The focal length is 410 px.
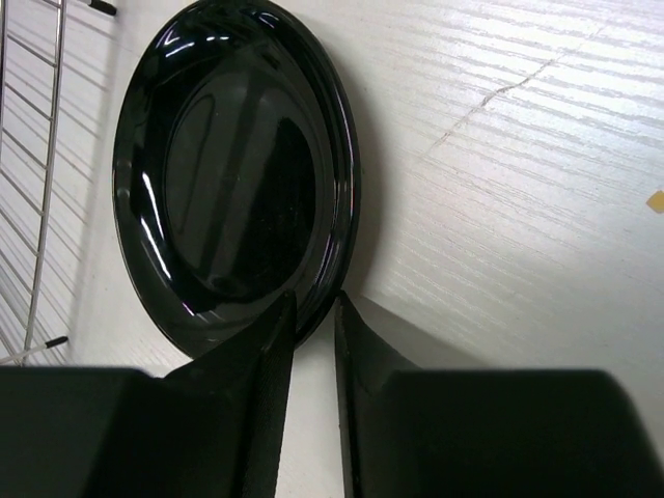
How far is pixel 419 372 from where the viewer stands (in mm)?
34

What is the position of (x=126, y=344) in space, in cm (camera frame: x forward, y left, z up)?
(26.0, 13.3, -5.8)

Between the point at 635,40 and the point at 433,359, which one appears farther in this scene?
the point at 433,359

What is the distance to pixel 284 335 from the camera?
0.11 metres

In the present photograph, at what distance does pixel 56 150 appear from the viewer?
293 mm

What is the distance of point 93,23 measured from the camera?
246 millimetres

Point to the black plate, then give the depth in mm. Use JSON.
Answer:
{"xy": [233, 176], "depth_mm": 176}

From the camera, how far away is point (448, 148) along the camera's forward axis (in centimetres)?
12.7

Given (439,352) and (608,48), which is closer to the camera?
(608,48)

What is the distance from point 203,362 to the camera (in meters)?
0.08

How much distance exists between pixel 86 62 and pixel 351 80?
206 mm

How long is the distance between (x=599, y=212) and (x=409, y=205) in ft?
0.18

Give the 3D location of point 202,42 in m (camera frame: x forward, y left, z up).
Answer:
(0.164, 0.053, 0.087)

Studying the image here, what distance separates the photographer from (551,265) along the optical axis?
4.45 inches

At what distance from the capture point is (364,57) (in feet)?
0.46

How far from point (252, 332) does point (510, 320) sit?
0.248 feet

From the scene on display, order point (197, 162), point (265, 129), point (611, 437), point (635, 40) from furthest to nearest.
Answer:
point (197, 162)
point (265, 129)
point (635, 40)
point (611, 437)

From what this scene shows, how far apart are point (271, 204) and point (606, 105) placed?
0.12m
